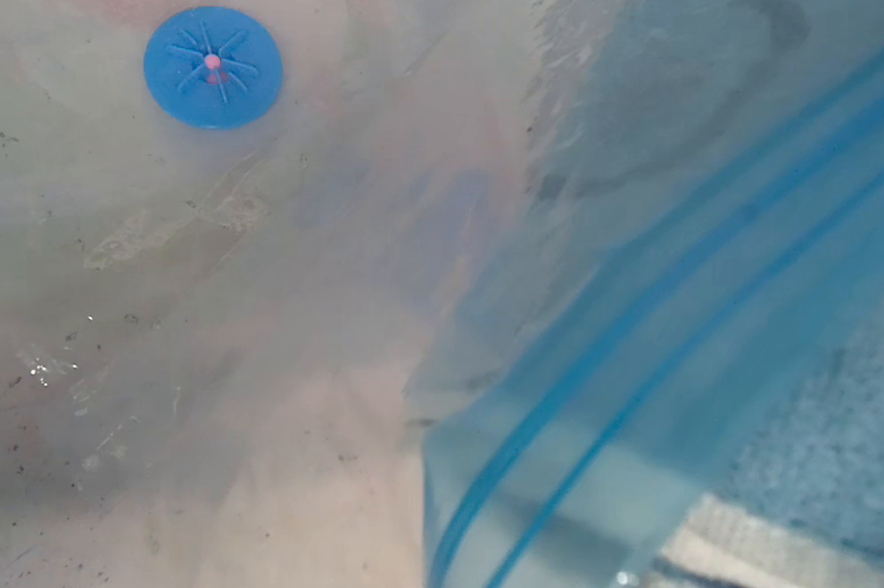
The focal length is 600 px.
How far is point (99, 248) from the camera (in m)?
0.226
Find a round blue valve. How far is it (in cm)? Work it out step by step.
Position in the image: (215, 62)
Opposite edges: (144, 67), (282, 67)
Apparent size = 282 - 144 = 138 px
Actual size ~ 5.5 cm
Depth = focal length * actual size / apparent size = 600 * 5.5 / 138 = 23.9 cm
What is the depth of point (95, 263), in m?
0.224
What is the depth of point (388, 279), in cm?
24.4
